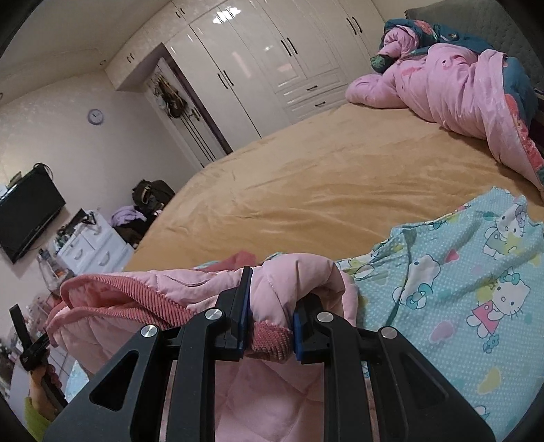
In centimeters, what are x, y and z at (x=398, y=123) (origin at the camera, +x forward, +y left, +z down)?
(67.1, -50.7, -39.0)

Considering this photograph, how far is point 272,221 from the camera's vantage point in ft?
1.814

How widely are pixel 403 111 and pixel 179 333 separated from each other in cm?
109.5

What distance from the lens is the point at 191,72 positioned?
190.9 centimetres

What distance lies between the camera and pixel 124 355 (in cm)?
4.7

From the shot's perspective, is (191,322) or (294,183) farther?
(294,183)

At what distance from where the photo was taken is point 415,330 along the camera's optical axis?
195mm

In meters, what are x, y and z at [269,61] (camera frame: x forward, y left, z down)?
(1.822, 0.020, -1.737)

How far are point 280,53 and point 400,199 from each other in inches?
87.95

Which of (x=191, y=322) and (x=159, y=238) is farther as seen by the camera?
(x=159, y=238)

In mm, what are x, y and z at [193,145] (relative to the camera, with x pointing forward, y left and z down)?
(3021, 1235, -1193)

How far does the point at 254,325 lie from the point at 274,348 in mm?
13

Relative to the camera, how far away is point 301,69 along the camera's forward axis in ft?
6.072

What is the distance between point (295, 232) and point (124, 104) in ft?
10.537

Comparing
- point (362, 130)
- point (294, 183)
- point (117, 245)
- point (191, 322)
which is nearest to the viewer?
point (191, 322)

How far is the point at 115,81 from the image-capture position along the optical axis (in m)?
1.879

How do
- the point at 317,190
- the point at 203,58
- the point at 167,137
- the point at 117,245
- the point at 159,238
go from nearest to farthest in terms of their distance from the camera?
the point at 317,190 → the point at 159,238 → the point at 117,245 → the point at 203,58 → the point at 167,137

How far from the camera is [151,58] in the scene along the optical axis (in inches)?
72.51

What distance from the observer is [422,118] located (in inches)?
24.41

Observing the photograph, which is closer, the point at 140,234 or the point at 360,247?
the point at 360,247

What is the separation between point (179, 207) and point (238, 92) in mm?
1692

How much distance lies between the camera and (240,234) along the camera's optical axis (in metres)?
0.581

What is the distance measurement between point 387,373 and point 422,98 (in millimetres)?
823
